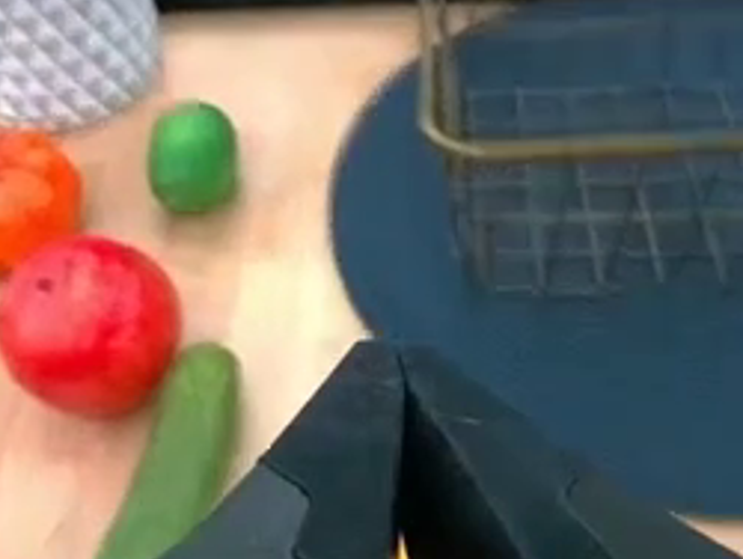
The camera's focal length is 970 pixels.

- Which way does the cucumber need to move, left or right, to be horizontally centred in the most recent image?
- right
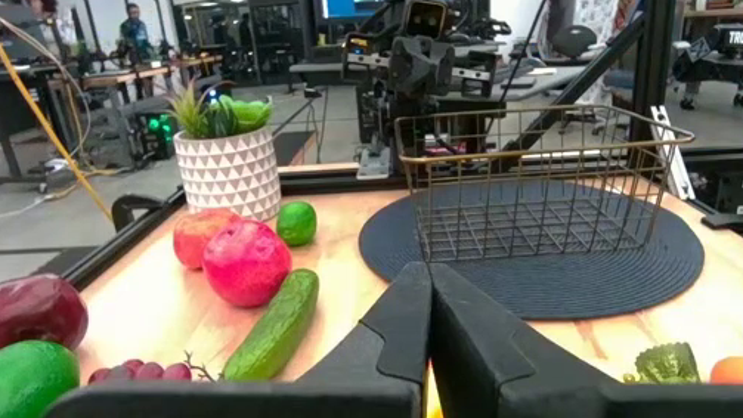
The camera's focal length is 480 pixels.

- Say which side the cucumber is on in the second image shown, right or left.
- left
